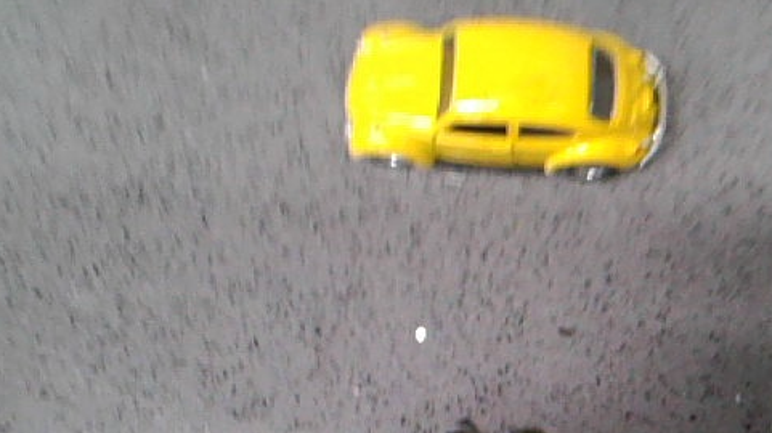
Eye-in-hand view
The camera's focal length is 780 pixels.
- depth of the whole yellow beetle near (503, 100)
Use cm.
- 24.6 centimetres
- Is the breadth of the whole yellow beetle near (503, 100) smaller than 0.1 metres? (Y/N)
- Y
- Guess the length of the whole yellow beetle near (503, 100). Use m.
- 0.110 metres
